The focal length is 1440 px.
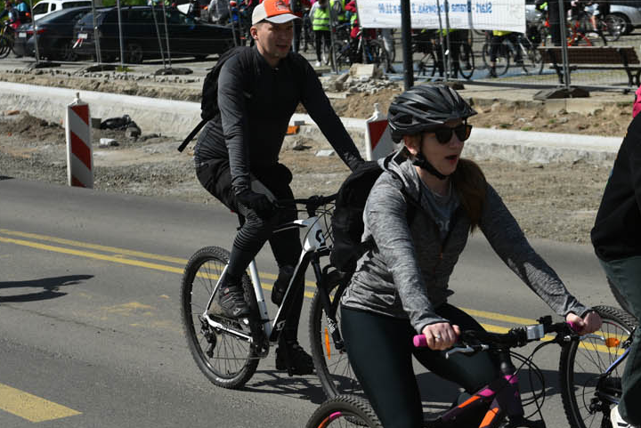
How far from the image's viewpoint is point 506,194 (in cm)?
1569

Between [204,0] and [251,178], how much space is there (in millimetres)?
33262

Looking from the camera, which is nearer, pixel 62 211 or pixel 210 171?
pixel 210 171

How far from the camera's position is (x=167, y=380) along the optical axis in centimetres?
836

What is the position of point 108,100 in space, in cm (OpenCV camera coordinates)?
(-377, -202, 2623)

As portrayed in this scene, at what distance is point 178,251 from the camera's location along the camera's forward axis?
13.0m

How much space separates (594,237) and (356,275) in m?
1.72

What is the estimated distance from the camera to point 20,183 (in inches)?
756

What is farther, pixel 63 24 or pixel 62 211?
pixel 63 24

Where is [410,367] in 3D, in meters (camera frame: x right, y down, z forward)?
(0.29, 0.49, 4.57)

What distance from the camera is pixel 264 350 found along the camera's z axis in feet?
25.7

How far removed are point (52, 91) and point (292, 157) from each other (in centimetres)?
899

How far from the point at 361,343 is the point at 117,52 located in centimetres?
3058

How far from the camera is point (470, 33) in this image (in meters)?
25.1

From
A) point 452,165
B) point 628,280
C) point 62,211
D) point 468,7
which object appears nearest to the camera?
point 452,165

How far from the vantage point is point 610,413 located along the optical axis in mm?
5920

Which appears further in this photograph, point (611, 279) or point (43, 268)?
point (43, 268)

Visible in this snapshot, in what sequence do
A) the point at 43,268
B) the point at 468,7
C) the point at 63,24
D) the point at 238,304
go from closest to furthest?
the point at 238,304, the point at 43,268, the point at 468,7, the point at 63,24

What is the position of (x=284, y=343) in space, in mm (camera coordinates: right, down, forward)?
(-190, 693, 7711)

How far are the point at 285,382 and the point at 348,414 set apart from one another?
3.45 metres

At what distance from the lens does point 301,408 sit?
7567mm

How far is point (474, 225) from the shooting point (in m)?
4.67

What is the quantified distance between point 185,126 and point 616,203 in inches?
746
